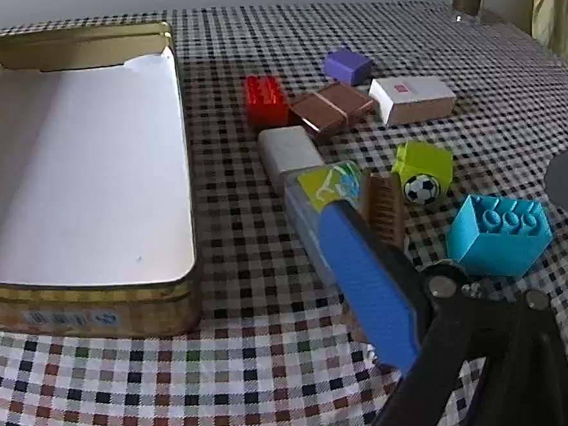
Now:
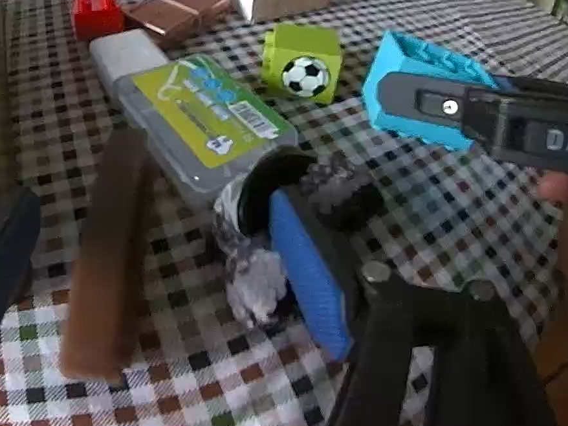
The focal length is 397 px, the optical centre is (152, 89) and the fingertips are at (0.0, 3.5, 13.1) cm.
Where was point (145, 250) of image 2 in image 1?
[286, 309]
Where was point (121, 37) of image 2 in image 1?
[285, 131]
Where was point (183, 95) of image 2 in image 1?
[335, 198]
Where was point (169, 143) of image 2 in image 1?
[321, 235]
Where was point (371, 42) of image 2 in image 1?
[478, 156]
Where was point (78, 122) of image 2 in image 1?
[244, 199]
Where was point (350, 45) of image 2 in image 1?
[461, 157]
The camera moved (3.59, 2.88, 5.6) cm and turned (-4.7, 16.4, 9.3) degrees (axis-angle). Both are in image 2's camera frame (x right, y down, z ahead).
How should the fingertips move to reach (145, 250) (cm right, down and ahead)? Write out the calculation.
Same point in image 1: (286, 309)
Lens distortion: too large to triangulate
Depth by eye ≈ 14.3 cm
Right of the camera ≈ -0.3 cm
Down from the camera ≈ 6.2 cm
Offset = (right, down, depth) − fingertips = (-0.3, 6.2, 14.3) − (0.0, 3.5, 13.1) = (-0.3, 2.7, 1.2) cm
Between the fingers? no
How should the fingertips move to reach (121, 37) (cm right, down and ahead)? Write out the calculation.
Same point in image 1: (285, 131)
Lens distortion: too large to triangulate
Depth by eye ≈ 23.2 cm
Right of the camera = (x − centre x) × depth / focal length = (121 − 152) × 23.2 / 397 = -1.8 cm
Down from the camera = (y − centre y) × depth / focal length = (37 − 89) × 23.2 / 397 = -3.0 cm
Offset = (right, down, depth) − fingertips = (-1.8, -3.0, 23.2) − (0.0, 3.5, 13.1) = (-1.8, -6.5, 10.1) cm
Between the fingers? no
